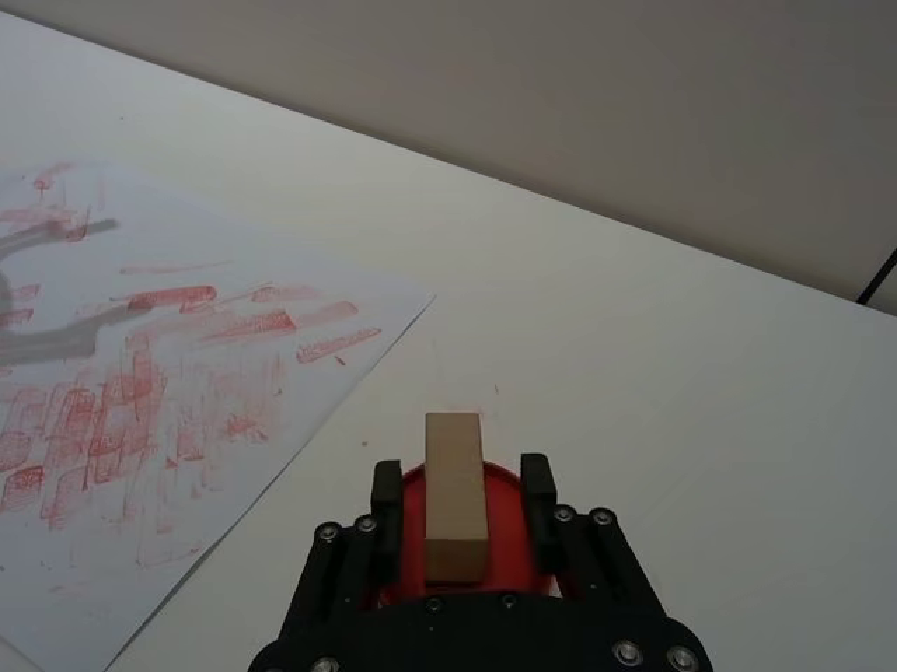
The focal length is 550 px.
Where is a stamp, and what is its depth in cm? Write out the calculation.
Pixel: (454, 492)
Opposite edges: (456, 413), (456, 584)
Span in the image = 584 - 413 = 171 px
Real span: about 5.0 cm
Distance = focal length * real span / span in the image = 550 * 5.0 / 171 = 16.1 cm
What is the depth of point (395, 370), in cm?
26.9
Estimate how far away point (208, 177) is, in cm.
38.0
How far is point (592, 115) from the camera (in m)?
0.343
